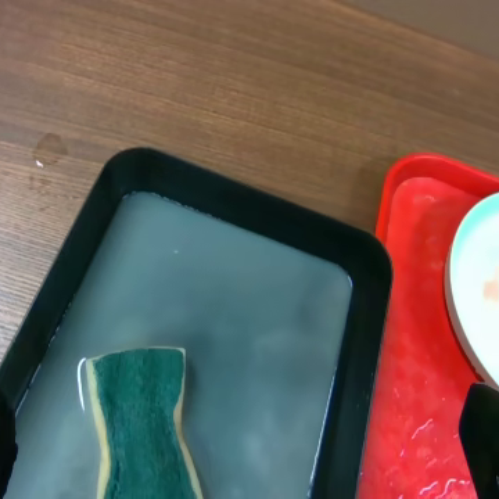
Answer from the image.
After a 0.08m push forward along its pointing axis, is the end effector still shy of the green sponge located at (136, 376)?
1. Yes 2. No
1

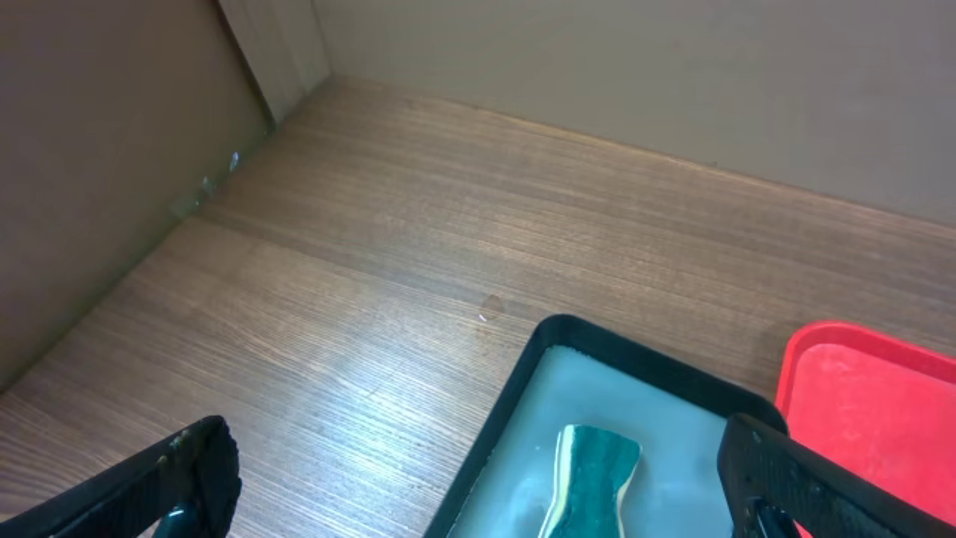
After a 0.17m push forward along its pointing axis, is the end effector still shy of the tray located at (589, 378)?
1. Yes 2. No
1

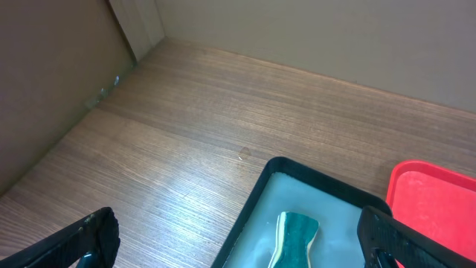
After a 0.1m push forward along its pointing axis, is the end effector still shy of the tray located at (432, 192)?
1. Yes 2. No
1

